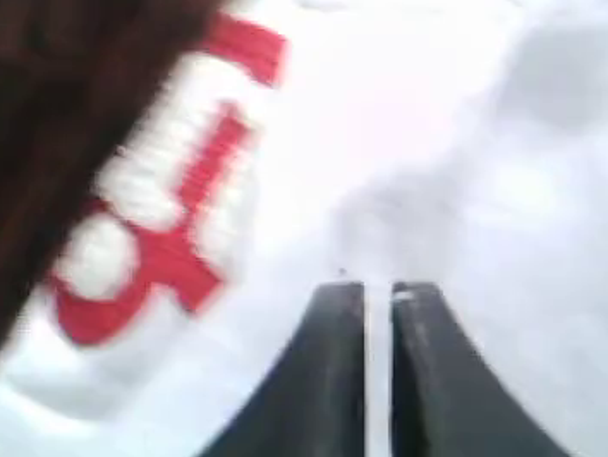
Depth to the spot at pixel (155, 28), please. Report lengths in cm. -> 23cm
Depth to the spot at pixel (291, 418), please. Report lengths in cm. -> 8cm
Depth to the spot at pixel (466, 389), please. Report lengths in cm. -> 9cm
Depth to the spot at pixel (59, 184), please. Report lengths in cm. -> 24cm
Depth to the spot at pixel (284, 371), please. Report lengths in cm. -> 9cm
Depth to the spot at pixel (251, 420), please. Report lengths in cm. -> 8cm
